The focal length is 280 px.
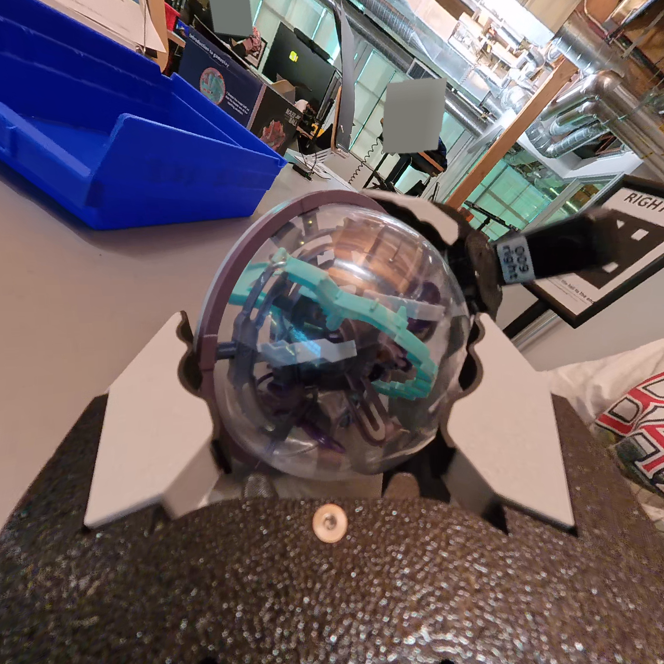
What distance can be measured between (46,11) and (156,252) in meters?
0.257

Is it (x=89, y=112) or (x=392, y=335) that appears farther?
(x=89, y=112)

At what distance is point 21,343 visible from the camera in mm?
152

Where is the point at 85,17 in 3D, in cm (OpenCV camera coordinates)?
(-27.2, -34.8, 30.8)

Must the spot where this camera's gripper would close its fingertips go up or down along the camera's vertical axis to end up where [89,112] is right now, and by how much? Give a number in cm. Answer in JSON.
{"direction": "up", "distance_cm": 26.1}

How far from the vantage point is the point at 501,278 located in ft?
0.890

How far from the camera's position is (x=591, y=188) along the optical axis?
4099mm

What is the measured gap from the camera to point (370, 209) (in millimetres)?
146

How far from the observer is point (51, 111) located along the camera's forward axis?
0.318 meters

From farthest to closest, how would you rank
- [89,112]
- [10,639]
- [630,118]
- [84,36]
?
[630,118] > [89,112] > [84,36] > [10,639]

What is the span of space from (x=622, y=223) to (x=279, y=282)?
878 millimetres

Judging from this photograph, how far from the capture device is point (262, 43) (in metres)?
3.546

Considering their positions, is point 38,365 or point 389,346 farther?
point 38,365

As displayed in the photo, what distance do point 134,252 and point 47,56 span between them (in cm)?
24.8

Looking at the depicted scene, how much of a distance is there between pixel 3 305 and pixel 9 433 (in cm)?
8.3

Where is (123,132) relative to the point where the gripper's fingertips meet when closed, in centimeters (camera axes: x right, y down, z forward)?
(-14.5, -12.4, 4.1)

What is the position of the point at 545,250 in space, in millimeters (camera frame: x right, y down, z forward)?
(174, -66, 228)

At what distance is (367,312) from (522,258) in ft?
0.691

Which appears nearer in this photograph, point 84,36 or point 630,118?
point 84,36

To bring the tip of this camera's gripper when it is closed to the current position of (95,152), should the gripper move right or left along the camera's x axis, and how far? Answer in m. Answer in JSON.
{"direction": "left", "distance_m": 0.280}

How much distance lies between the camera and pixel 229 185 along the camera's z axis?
13.74 inches

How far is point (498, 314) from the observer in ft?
13.304

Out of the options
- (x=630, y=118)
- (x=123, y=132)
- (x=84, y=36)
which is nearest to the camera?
(x=123, y=132)

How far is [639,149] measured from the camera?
9.068 ft

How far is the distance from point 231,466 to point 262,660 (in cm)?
12.9

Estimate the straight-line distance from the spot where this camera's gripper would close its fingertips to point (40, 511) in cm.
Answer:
12.4

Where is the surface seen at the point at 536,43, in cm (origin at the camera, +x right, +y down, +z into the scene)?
(204.2, -287.9, 277.6)
